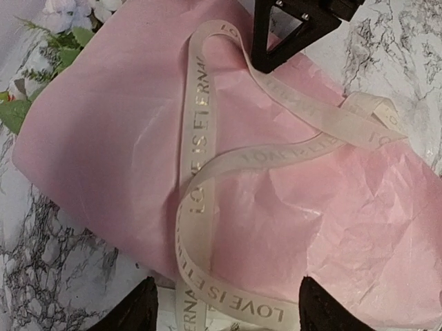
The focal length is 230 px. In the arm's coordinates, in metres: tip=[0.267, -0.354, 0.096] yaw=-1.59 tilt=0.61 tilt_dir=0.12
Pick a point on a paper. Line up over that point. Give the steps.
Paper: pixel (104, 138)
Going straight down, the gripper lands at: (235, 264)
Offset right in the image ≈ -0.084 m
Offset up in the image ≈ 0.081 m
Image right, in the arm's axes = (cos(yaw), sin(yaw)) = (cos(-1.59), sin(-1.59)) = (-0.019, -1.000)
Image up, in the arm's axes = (-sin(yaw), cos(yaw)) = (1.000, -0.019)
Move = offset right × image right + offset up × image up = -0.084 × (-0.019, -1.000) + 0.081 × (1.000, -0.019) = (0.083, 0.082) m
New position = tip + move = (0.267, -0.354) + (0.083, 0.082) = (0.350, -0.272) m
Length of the move = √(0.083² + 0.082²) = 0.117 m
Lined up already (within 0.02 m)? 0.117 ≥ 0.02, so no
